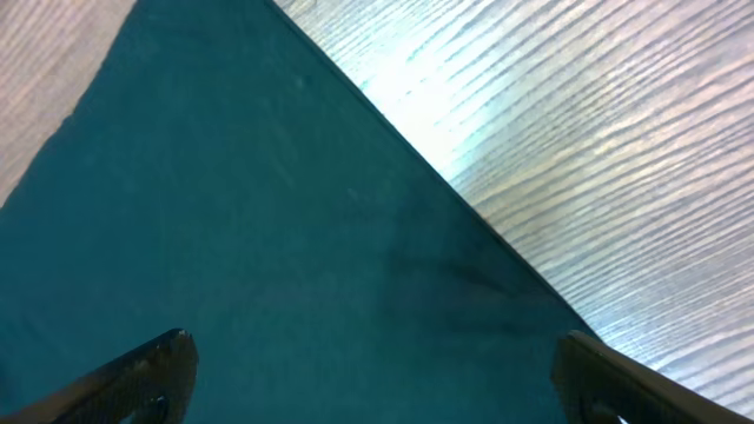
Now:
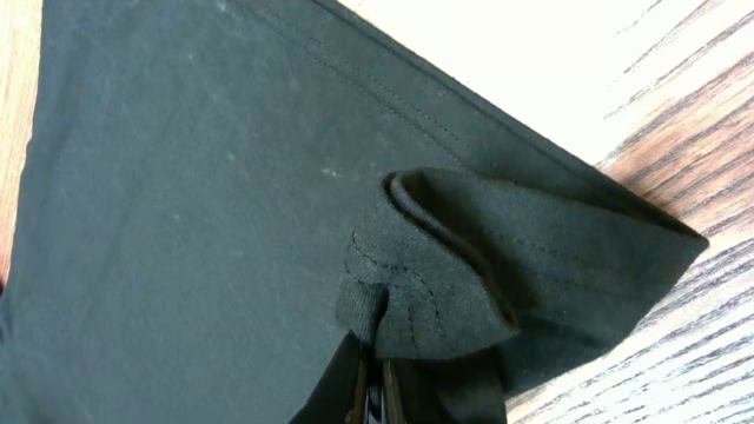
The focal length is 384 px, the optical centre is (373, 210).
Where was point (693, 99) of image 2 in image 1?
[544, 213]
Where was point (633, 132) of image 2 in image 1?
[523, 220]
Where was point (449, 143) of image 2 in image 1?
[448, 207]
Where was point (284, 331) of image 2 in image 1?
[321, 292]
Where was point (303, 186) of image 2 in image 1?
[357, 210]
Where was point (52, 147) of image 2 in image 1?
[109, 128]
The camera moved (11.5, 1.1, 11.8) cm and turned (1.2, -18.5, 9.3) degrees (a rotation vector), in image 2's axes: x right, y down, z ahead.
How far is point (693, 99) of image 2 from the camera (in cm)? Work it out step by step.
In image 1: (544, 213)
Lens distortion: small
With the camera's turn undone = (544, 213) rotated by (-1.2, 18.5, -9.3) degrees = (722, 177)
Shift in y = 177 − 99 = 78 px
Pixels from centre = 177 − 210 = -33 px
Depth = (focal length × move down − pixels from centre × move ahead) / shift = (384 × 1.1 − (-33) × 11.8) / 78 = (422.4 − (-389.4)) / 78 = 811.8 / 78 = 10.4 cm
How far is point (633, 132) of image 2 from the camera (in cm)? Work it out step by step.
In image 1: (523, 220)
Lens distortion: small
With the camera's turn undone = (523, 220) rotated by (-1.2, 18.5, -9.3) degrees = (693, 190)
Shift in x = 693 − 633 = 60 px
Pixels from centre = 693 − 373 = 320 px
Depth = (focal length × move right − pixels from centre × move ahead) / shift = (384 × 11.5 − 320 × 11.8) / 60 = (4416 − 3776) / 60 = 640 / 60 = 10.7 cm
